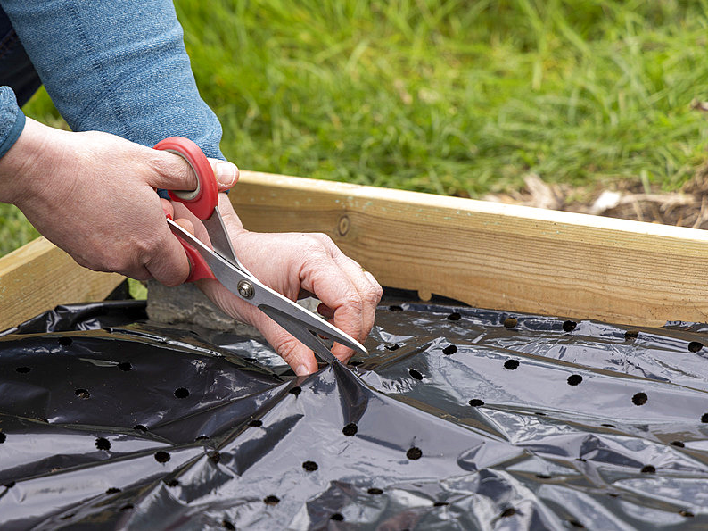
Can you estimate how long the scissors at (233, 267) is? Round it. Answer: 19 centimetres
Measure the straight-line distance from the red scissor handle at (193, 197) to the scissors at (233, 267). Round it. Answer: 6 centimetres
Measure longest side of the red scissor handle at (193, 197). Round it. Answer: 10 centimetres
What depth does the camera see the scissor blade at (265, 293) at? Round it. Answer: 81 centimetres
